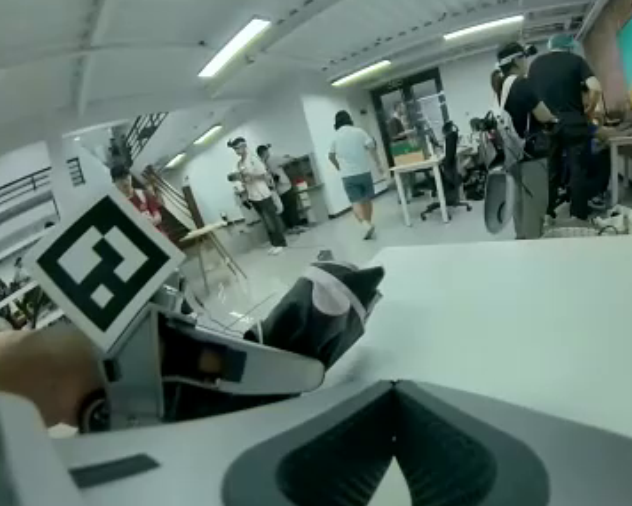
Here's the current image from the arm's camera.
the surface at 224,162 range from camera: 19.3ft
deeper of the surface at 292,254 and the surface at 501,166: the surface at 292,254
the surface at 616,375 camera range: 0.3ft
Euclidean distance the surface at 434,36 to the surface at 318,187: 10.8ft
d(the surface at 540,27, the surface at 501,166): 14.7ft
